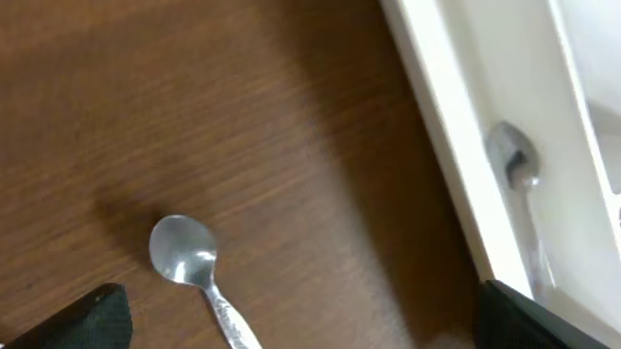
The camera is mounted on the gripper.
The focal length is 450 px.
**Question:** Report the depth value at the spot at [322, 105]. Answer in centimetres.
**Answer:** roughly 23.3 centimetres

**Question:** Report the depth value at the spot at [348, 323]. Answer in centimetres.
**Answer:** roughly 24.8 centimetres

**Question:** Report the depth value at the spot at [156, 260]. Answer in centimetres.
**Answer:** roughly 20.1 centimetres

